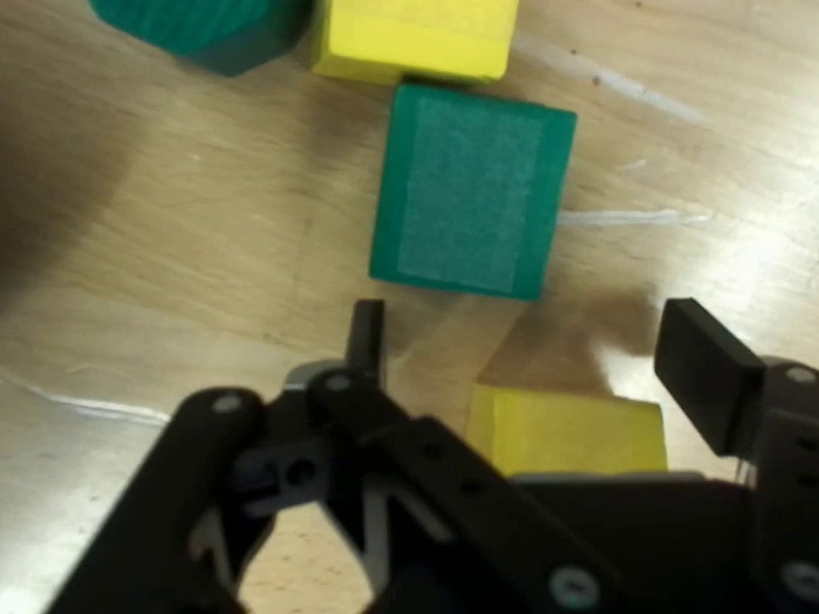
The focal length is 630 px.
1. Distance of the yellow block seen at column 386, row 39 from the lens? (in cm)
11.4 centimeters
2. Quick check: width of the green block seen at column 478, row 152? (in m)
0.037 meters
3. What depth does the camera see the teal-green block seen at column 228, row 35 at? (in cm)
10.9 centimeters
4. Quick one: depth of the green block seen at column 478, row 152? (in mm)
126 millimeters
